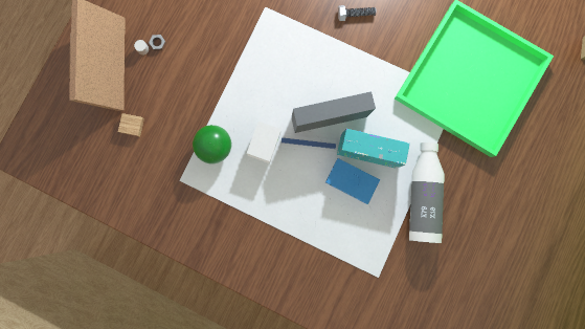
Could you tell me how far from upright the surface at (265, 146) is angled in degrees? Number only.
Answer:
90
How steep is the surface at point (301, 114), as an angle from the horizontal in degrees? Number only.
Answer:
1
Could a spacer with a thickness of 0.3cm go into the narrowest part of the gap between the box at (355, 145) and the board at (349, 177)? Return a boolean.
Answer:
True
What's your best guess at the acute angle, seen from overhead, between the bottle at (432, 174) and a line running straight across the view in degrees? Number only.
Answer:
86
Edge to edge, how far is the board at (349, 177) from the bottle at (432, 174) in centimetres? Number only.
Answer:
5.3
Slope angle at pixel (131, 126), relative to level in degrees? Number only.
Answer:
0
